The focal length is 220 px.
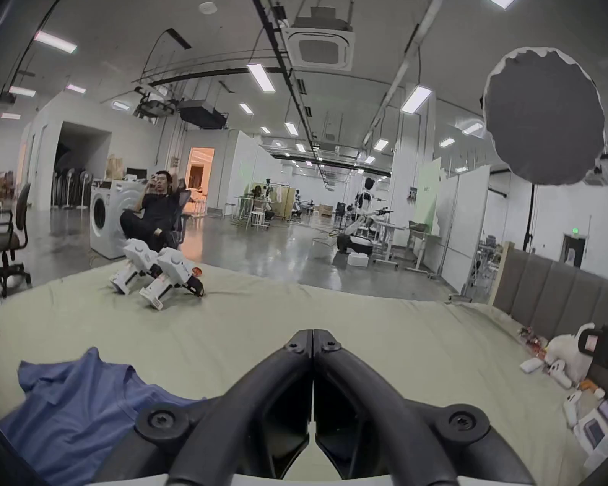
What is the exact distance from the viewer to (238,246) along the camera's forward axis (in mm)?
3677

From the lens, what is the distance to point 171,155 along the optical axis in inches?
235.31

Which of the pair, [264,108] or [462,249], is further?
[264,108]

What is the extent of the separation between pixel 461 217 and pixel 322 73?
534.8cm

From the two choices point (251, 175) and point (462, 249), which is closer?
point (462, 249)

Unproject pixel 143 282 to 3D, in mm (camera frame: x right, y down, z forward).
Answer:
(-621, 154, 683)

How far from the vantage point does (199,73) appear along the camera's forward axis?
380.0cm

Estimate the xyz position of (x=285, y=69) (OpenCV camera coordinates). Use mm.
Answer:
(-408, -3543, 3498)

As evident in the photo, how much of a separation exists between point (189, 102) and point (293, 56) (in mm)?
4115

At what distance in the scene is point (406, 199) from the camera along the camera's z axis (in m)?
5.344

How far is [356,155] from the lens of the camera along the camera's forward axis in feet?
23.824

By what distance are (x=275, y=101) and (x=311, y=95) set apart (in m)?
1.201

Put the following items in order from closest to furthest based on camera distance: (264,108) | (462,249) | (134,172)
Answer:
(462,249) → (134,172) → (264,108)

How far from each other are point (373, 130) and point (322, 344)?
302.29 inches

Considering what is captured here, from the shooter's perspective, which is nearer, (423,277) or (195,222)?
(423,277)

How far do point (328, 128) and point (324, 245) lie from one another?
17.022 feet

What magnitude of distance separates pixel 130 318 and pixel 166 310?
0.396ft

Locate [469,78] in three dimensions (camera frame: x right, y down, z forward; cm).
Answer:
(371.3, -371.5, 295.0)

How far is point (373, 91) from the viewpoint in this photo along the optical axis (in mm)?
5103

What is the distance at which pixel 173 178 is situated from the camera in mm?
1954

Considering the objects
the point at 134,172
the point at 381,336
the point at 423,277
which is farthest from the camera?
the point at 134,172

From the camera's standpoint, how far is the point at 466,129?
16.359 ft

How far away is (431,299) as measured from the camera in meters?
2.254
